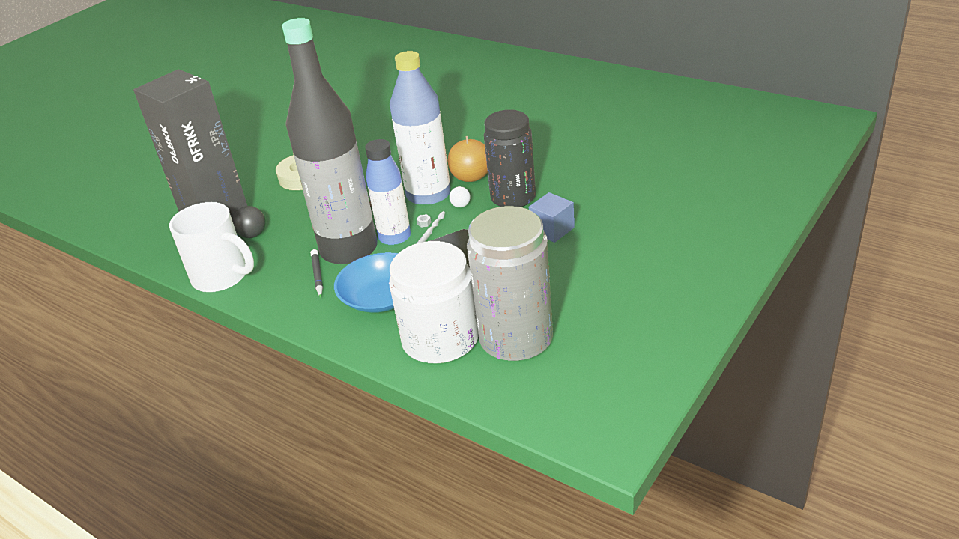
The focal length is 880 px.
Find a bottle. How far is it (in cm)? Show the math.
Pixel: (327, 156)
Edge pixels: (293, 20), (353, 261)
Size in the image = √((353 - 293)² + (261 - 20)²) = 248 px
Physical size ≈ 30.4 cm
Depth = focal length × physical size / size in the image = 880 × 30.4 / 248 = 107.9 cm
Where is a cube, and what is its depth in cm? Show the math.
Pixel: (554, 215)
Edge pixels: (543, 197), (567, 231)
Size in the image = √((567 - 543)² + (231 - 197)²) = 42 px
Physical size ≈ 5.3 cm
Depth = focal length × physical size / size in the image = 880 × 5.3 / 42 = 111.0 cm
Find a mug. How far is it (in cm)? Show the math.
Pixel: (211, 248)
Edge pixels: (196, 204), (228, 287)
Size in the image = √((228 - 196)² + (287 - 204)²) = 89 px
Physical size ≈ 11.1 cm
Depth = focal length × physical size / size in the image = 880 × 11.1 / 89 = 109.8 cm
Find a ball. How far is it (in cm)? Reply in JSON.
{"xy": [459, 197], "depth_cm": 116.2}
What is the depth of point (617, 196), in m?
1.165
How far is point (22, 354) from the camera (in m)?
2.482
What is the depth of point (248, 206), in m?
1.155
